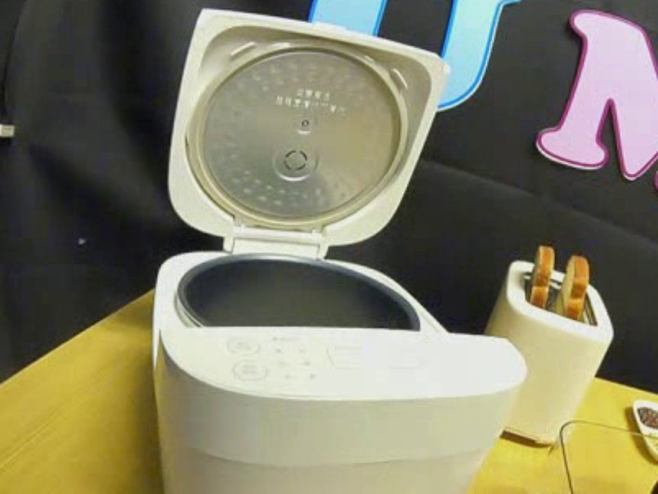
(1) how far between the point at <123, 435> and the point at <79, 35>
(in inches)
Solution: 29.7
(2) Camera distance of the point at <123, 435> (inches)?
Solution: 16.9
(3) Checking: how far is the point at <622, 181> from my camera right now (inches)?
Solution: 28.4
